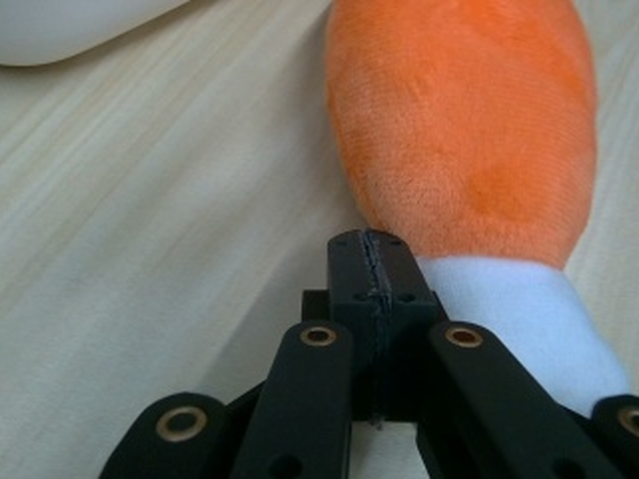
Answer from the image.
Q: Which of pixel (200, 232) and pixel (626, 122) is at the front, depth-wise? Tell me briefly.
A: In the depth comparison of pixel (200, 232) and pixel (626, 122), the closer one is pixel (200, 232).
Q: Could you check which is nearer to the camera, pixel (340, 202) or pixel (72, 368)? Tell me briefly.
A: Looking at pixel (340, 202) and pixel (72, 368), what sits nearer the lens is pixel (72, 368).
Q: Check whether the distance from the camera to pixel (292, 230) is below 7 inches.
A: Yes.
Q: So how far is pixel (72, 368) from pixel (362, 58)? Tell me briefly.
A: The direct distance between pixel (72, 368) and pixel (362, 58) works out to 4.1 inches.
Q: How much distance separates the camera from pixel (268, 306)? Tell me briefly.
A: Pixel (268, 306) appears at a camera distance of 4.7 inches.
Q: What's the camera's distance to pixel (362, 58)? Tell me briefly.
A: The distance from the camera to pixel (362, 58) is 4.2 inches.
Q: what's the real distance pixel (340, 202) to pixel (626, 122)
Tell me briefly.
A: A string stretched from pixel (340, 202) to pixel (626, 122) would measure 4.7 inches.
